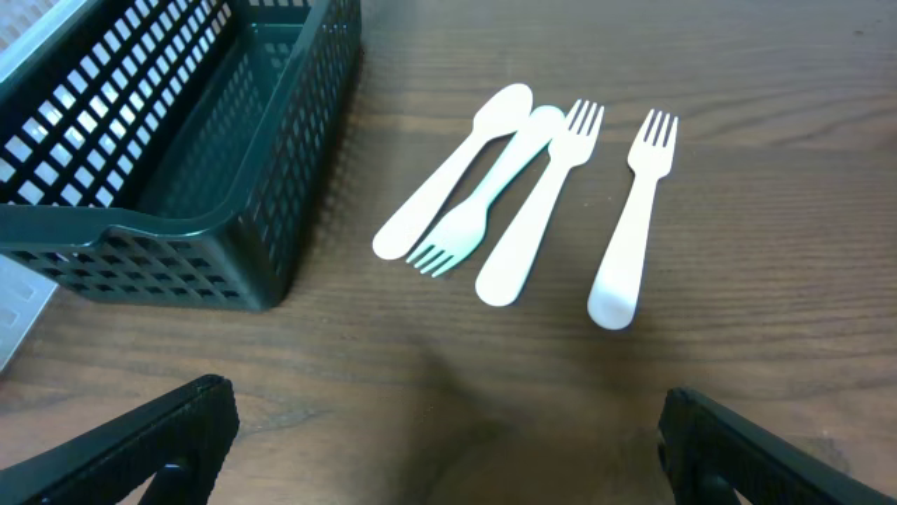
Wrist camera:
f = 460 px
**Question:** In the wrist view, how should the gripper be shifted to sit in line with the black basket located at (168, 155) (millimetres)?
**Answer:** 176 mm left / 8 mm up

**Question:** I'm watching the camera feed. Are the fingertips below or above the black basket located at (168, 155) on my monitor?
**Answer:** below

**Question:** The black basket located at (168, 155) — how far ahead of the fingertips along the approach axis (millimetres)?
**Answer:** 212 mm

